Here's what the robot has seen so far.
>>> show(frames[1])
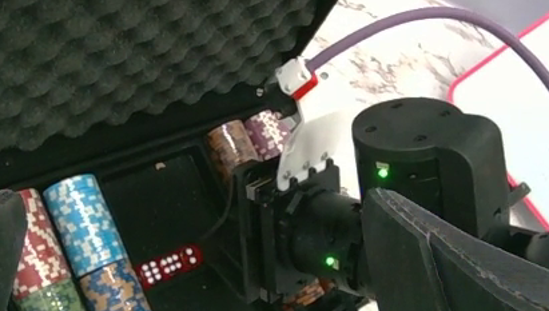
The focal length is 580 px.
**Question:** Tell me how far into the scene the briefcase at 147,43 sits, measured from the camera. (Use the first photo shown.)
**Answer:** 384 millimetres

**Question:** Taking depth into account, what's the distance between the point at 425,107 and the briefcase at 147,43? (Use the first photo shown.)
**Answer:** 187 millimetres

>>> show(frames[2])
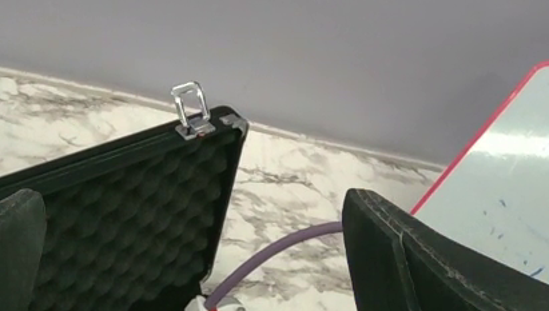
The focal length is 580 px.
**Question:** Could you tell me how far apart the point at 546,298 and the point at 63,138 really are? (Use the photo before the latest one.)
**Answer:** 387 millimetres

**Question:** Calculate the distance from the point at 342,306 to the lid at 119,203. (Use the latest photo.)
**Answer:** 338 millimetres

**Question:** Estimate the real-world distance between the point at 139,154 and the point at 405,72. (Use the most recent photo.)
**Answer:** 461 millimetres

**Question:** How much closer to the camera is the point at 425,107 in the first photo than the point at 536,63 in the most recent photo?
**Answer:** 450 millimetres

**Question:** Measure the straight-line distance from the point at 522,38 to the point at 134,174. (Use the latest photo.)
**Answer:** 536 millimetres

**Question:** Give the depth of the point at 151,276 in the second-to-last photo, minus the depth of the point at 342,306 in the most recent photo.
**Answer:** -241 millimetres

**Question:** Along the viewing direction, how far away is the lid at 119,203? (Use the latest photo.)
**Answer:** 431 millimetres

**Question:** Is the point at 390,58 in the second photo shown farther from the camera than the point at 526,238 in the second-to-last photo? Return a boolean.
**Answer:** true

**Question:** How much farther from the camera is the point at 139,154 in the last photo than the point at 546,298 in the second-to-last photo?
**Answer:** 318 millimetres

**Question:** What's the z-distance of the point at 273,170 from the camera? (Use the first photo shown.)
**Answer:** 380 millimetres

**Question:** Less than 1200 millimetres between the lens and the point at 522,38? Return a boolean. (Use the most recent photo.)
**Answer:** true

